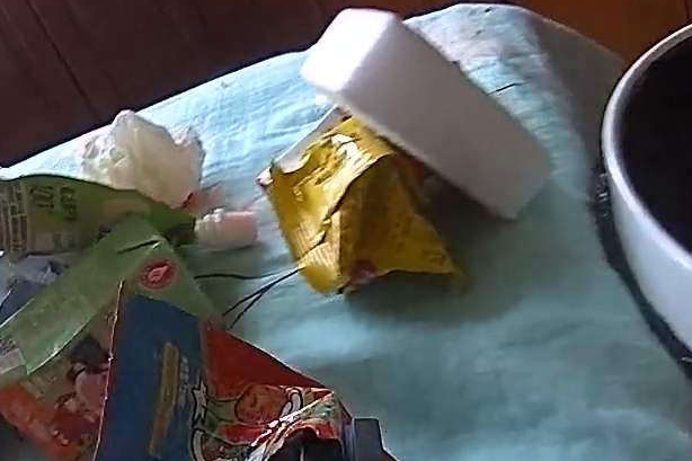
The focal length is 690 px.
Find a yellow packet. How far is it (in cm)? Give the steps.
Location: (344, 197)
Endpoints: (287, 244), (417, 188)
Span in pixels = √((417 - 287)² + (244 - 188)²) = 142 px
Real span ≈ 4.5 cm
Depth = focal length × real span / span in pixels = 690 × 4.5 / 142 = 21.9 cm
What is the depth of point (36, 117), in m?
1.34
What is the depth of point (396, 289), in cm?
22.8
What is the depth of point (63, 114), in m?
1.37
